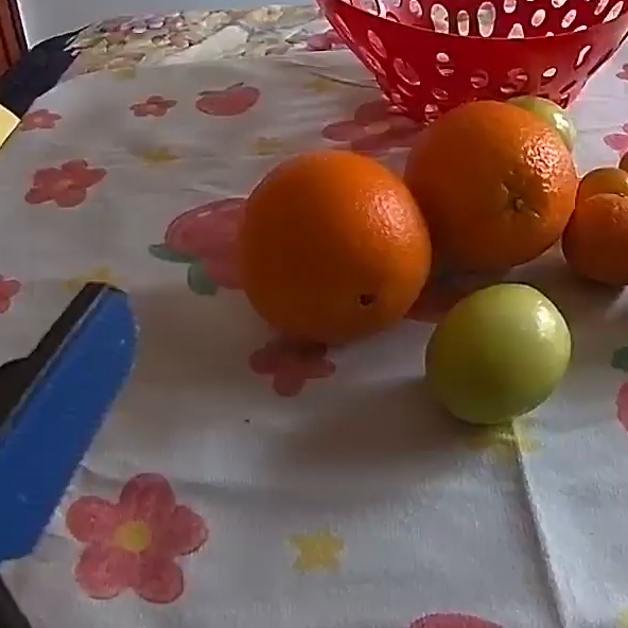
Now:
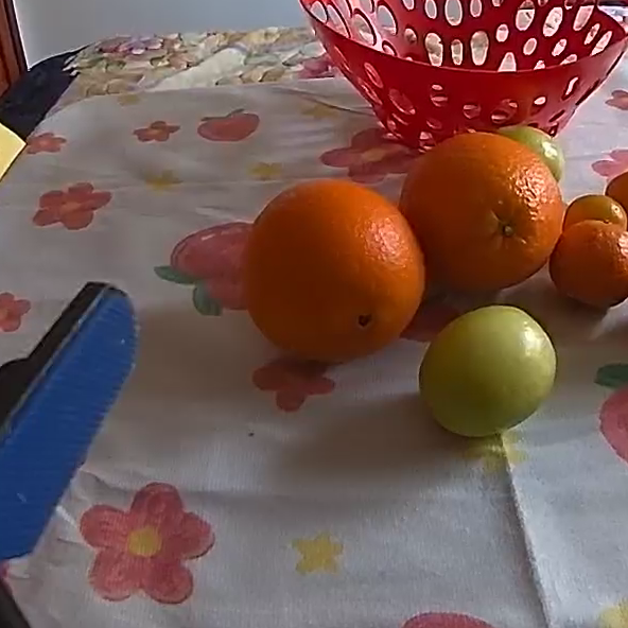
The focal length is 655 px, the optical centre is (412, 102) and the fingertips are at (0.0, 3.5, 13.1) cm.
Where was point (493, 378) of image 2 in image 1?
[504, 361]
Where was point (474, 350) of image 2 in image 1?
[484, 332]
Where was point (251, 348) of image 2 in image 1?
[248, 330]
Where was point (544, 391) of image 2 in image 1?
[559, 375]
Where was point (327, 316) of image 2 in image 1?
[327, 295]
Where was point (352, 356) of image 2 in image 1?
[354, 338]
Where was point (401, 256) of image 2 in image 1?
[405, 230]
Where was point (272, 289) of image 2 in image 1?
[269, 266]
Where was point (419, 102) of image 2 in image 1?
[425, 72]
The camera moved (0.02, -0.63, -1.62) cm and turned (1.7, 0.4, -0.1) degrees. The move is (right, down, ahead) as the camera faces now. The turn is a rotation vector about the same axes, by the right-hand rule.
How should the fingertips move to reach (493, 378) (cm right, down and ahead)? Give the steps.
Match in image 1: (504, 361)
Lens distortion: too large to triangulate
Depth by eye ≈ 22.4 cm
Right of the camera ≈ 3.0 cm
Down from the camera ≈ 10.2 cm
Offset = (right, down, depth) - fingertips = (3.0, 10.2, 22.4) - (0.0, 3.5, 13.1) = (3.0, 6.7, 9.3) cm
Between the fingers? no
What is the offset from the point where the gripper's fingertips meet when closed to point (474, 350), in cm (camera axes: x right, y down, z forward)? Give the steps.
Match in image 1: (484, 332)
Lens distortion: too large to triangulate
Depth by eye ≈ 23.0 cm
Right of the camera ≈ 2.3 cm
Down from the camera ≈ 9.2 cm
Offset = (right, down, depth) - fingertips = (2.3, 9.2, 23.0) - (0.0, 3.5, 13.1) = (2.3, 5.7, 9.9) cm
Between the fingers? no
